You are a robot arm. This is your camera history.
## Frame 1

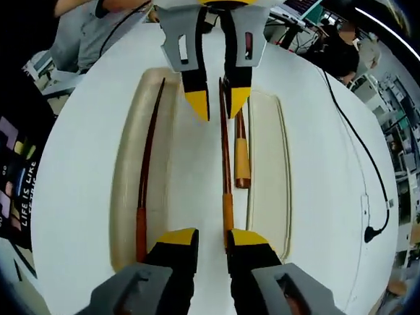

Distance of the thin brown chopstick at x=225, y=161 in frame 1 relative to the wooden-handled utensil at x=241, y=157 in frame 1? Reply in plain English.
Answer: In the real scene, the wooden-handled utensil at x=241, y=157 in frame 1 and the thin brown chopstick at x=225, y=161 in frame 1 are separated by 17 millimeters, point to point.
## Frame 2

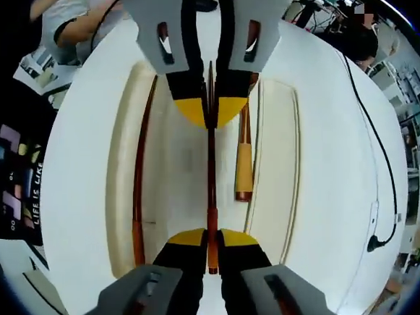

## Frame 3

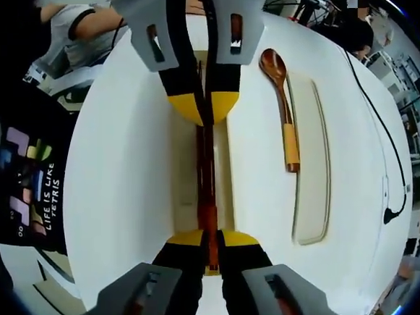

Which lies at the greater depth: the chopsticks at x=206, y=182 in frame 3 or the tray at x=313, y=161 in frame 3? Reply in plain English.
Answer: Between the chopsticks at x=206, y=182 in frame 3 and the tray at x=313, y=161 in frame 3, the more distant from the lens is the tray.
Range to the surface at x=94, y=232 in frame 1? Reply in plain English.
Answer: Measured from the camera, the surface at x=94, y=232 in frame 1 is 107 millimeters away.
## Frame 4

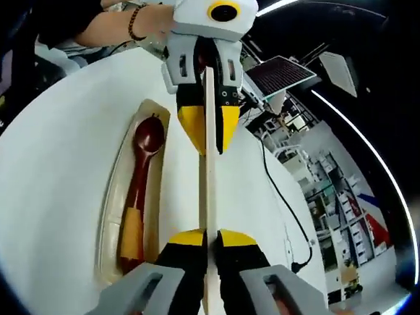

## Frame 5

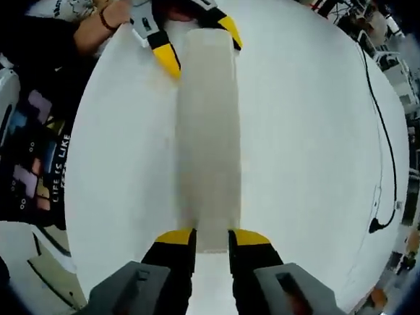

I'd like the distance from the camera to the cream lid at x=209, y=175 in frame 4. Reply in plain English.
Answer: The cream lid at x=209, y=175 in frame 4 sits 108 millimeters from the camera.
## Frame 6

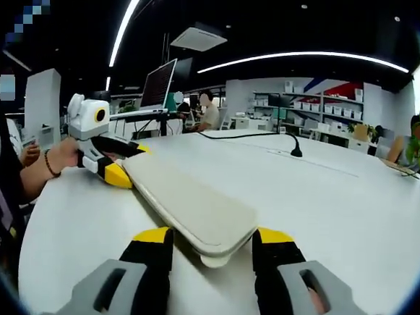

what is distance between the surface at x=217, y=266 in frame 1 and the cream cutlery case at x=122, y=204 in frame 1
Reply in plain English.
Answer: The surface at x=217, y=266 in frame 1 and the cream cutlery case at x=122, y=204 in frame 1 are 108 millimeters apart.
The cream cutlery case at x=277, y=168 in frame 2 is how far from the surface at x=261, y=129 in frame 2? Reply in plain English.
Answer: The estimated distance from the cream cutlery case at x=277, y=168 in frame 2 to the surface at x=261, y=129 in frame 2 is 44 millimeters.
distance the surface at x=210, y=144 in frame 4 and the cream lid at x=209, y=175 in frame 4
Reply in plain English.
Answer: In the real scene, the surface at x=210, y=144 in frame 4 and the cream lid at x=209, y=175 in frame 4 are separated by 27 millimeters, point to point.
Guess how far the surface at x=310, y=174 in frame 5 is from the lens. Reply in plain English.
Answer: The z-distance from the camera to the surface at x=310, y=174 in frame 5 is 160 millimeters.
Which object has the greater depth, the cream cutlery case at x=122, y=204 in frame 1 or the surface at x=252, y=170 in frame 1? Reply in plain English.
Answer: Given the cream cutlery case at x=122, y=204 in frame 1 and the surface at x=252, y=170 in frame 1, the farther one from the lens is the surface at x=252, y=170 in frame 1.
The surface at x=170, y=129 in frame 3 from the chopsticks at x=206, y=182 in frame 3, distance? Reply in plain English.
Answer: A straight line from the surface at x=170, y=129 in frame 3 to the chopsticks at x=206, y=182 in frame 3 would be 65 millimeters long.
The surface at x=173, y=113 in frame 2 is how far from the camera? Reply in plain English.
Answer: The distance from the camera to the surface at x=173, y=113 in frame 2 is 149 millimeters.
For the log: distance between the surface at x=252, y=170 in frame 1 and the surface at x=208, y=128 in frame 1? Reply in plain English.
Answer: A straight line from the surface at x=252, y=170 in frame 1 to the surface at x=208, y=128 in frame 1 would be 68 millimeters long.
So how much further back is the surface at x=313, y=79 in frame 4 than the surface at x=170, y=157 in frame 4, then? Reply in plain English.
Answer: From the camera, the surface at x=313, y=79 in frame 4 is more distant than the surface at x=170, y=157 in frame 4 by 1033 millimeters.
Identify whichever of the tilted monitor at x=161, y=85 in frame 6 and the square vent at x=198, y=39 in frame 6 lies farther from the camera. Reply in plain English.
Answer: Given the tilted monitor at x=161, y=85 in frame 6 and the square vent at x=198, y=39 in frame 6, the farther one from the lens is the square vent.
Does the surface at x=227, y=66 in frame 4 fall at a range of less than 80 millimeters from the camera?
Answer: no
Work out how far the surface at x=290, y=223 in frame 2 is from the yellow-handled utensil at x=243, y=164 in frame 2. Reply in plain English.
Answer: Taking depth into account, the surface at x=290, y=223 in frame 2 and the yellow-handled utensil at x=243, y=164 in frame 2 are 83 millimeters apart.
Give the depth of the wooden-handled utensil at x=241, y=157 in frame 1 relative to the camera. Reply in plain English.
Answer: Measured from the camera, the wooden-handled utensil at x=241, y=157 in frame 1 is 159 millimeters away.
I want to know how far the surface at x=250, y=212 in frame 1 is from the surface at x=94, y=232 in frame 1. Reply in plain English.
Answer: Measured point to point, the surface at x=250, y=212 in frame 1 and the surface at x=94, y=232 in frame 1 are 164 millimeters apart.
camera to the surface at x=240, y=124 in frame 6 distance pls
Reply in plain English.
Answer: From where the picture was taken, the surface at x=240, y=124 in frame 6 is about 3366 millimeters away.
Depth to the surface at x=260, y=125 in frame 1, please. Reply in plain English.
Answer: Seen from the camera, the surface at x=260, y=125 in frame 1 lies at a depth of 189 millimeters.
